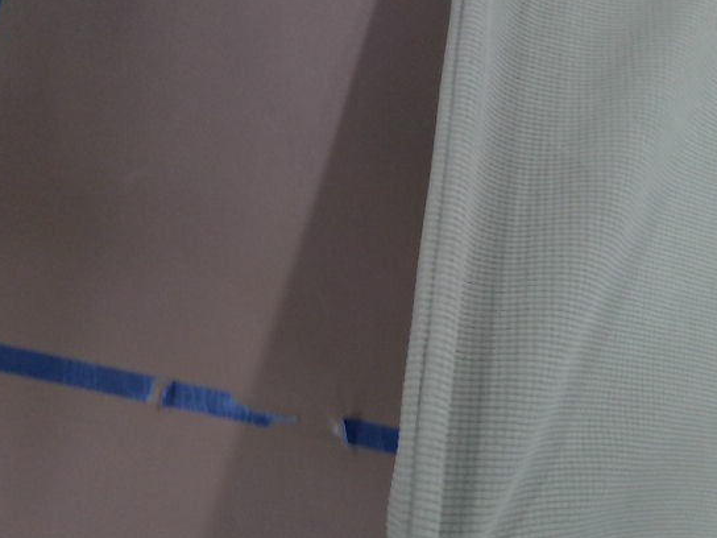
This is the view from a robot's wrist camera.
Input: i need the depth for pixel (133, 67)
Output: roughly 23.4 cm
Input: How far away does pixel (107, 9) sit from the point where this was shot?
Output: roughly 23.3 cm
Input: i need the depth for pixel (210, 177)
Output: roughly 23.5 cm
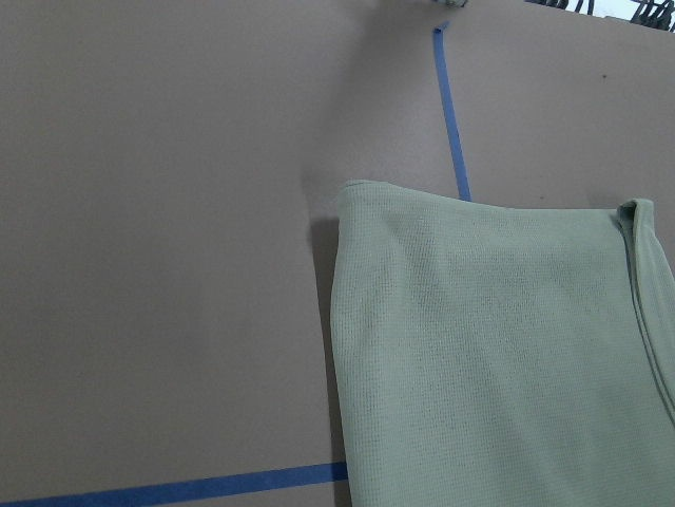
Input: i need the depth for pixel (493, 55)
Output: roughly 44.6 cm
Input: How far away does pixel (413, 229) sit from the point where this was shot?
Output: roughly 35.7 cm
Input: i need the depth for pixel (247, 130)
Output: roughly 34.5 cm
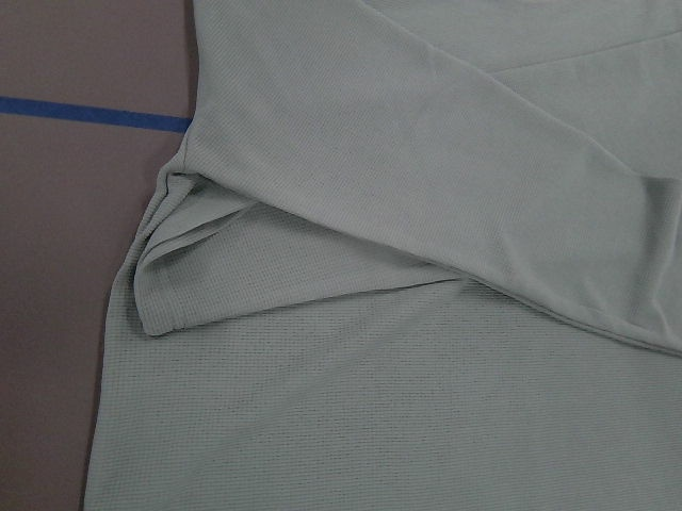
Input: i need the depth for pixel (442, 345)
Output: roughly 32.0 cm
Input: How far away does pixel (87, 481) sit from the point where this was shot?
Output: roughly 25.0 cm
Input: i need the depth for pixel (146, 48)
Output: roughly 30.8 cm
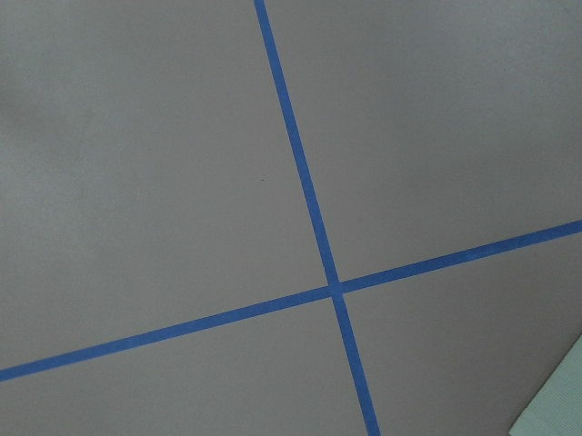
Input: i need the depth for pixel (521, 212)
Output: roughly 36.6 cm
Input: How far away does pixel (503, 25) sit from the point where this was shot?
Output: roughly 39.8 cm
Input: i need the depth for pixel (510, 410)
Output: roughly 33.9 cm
